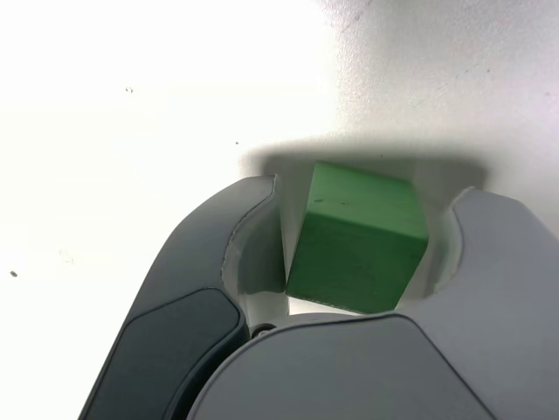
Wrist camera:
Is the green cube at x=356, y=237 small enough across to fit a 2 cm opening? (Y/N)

N.

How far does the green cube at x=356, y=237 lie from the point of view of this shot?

~10.7 cm.

